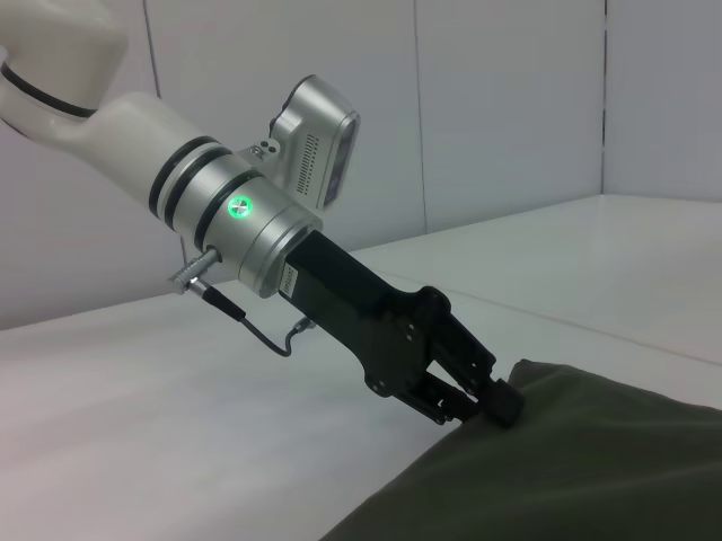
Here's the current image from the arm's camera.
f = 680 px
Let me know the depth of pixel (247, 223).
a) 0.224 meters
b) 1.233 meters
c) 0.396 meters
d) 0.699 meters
c
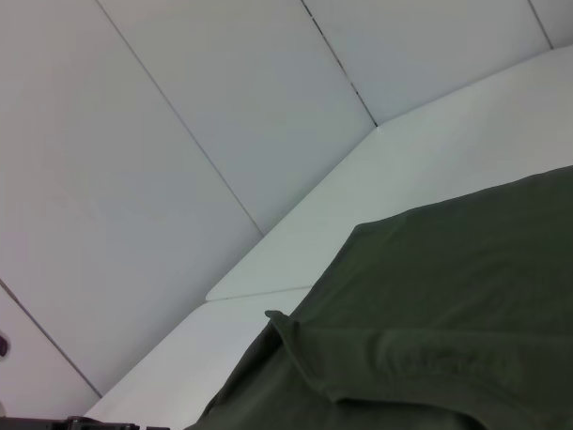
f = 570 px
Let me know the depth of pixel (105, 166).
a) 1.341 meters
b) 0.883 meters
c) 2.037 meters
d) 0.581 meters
b
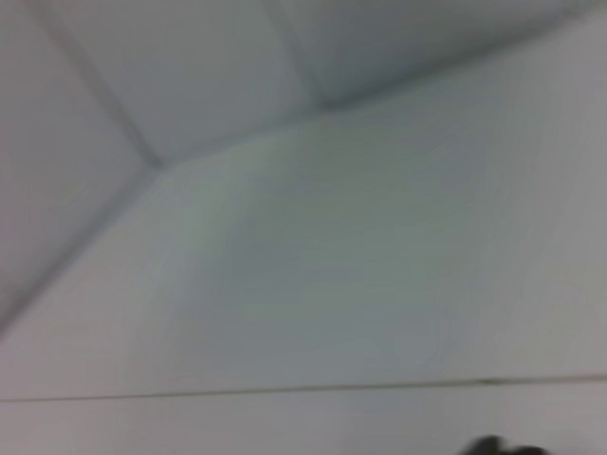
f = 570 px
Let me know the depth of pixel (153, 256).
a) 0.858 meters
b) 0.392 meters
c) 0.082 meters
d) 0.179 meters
a
